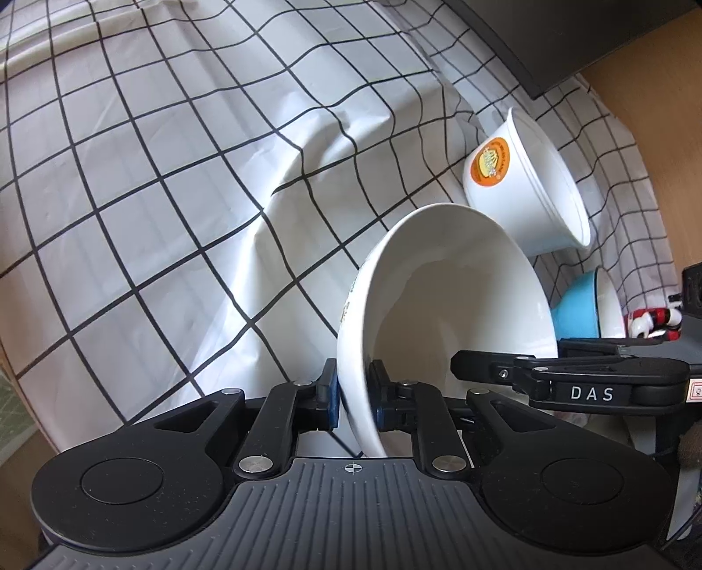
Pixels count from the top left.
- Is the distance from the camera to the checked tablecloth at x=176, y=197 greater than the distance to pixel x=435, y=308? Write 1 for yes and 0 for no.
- 0
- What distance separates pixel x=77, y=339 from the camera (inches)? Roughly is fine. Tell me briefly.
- From the lens, pixel x=77, y=339 is about 4 inches away.
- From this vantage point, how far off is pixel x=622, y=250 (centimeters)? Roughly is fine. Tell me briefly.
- Pixel x=622, y=250 lies at roughly 37 centimeters from the camera.
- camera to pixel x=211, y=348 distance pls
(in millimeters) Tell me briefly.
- The camera sees pixel x=211, y=348 at a depth of 138 millimeters.
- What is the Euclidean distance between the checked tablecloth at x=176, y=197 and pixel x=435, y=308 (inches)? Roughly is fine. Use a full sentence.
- Going straight from the checked tablecloth at x=176, y=197 to pixel x=435, y=308 covers 6 inches.
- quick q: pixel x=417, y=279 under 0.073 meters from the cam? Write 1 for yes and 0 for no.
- 0
